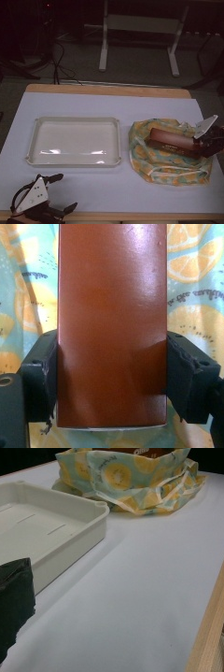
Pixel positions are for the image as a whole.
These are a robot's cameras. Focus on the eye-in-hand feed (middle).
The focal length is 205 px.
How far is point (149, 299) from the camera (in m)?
0.089
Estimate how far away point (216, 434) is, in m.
0.069
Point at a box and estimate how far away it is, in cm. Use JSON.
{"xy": [112, 325], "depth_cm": 8.8}
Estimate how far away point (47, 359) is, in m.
0.073
